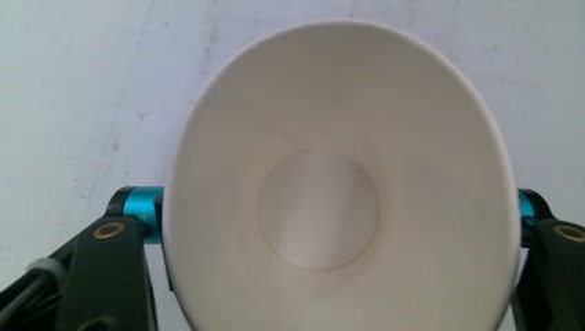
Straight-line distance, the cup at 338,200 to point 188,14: 12.8 cm.
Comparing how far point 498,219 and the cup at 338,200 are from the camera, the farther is the cup at 338,200.
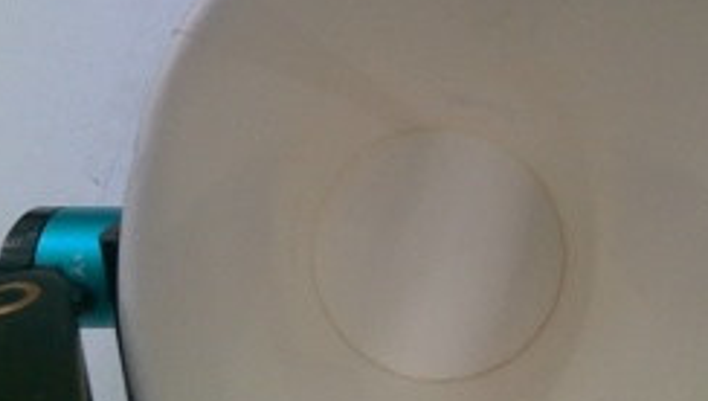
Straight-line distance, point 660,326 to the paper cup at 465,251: 3.9 cm.
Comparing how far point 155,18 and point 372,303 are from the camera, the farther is point 155,18.
